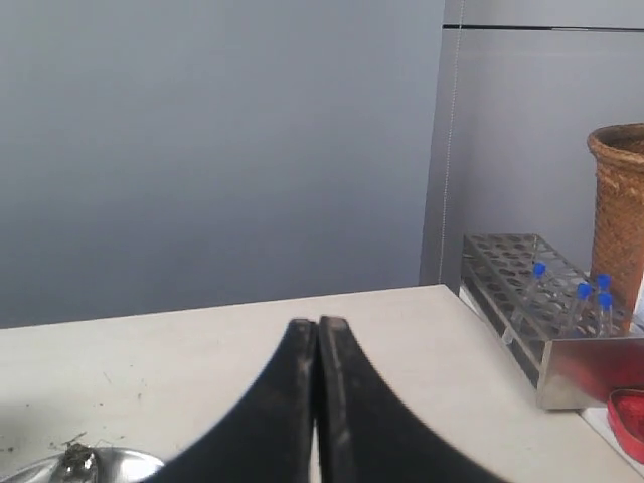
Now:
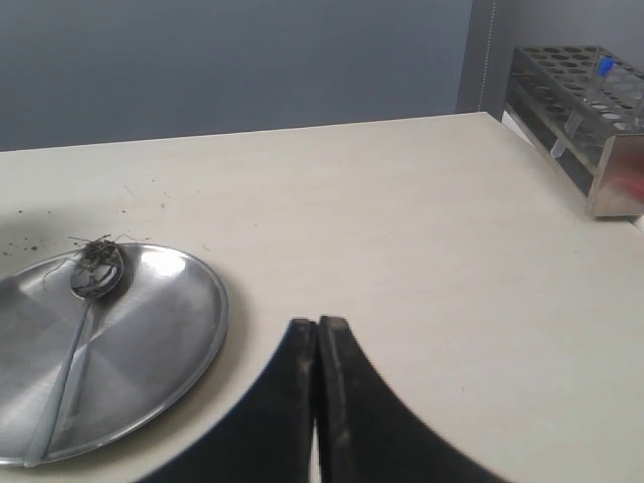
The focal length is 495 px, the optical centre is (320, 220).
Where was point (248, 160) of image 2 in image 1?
[224, 340]
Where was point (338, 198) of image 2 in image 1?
hidden
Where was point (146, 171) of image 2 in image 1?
[125, 354]
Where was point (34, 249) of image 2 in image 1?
[10, 450]
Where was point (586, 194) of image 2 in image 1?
[535, 387]
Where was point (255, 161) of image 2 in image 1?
[230, 341]
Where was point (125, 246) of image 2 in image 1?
[100, 450]
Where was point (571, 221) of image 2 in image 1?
[524, 413]
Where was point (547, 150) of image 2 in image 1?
[499, 335]
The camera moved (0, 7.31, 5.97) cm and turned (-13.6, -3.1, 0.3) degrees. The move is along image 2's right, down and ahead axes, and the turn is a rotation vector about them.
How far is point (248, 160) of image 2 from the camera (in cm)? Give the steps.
Match in image 1: (224, 340)
Lens distortion: small
Corrected for the turn = (224, 340) rotated by (13.6, 3.1, -0.3) degrees = (254, 220)
Parallax in y = 220 - 160 = 60 px
Pixels from centre = 220 - 220 = 0 px
Depth = (focal length * move down - pixels from centre * move ahead) / parallax = (495 * 7.31 - 0 * 5.97) / 60 = (3618.45 - 0) / 60 = 3618.45 / 60 = 60.3 cm
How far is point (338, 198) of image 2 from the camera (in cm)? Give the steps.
Match in image 1: hidden, so can't triangulate
Depth: about 53.2 cm
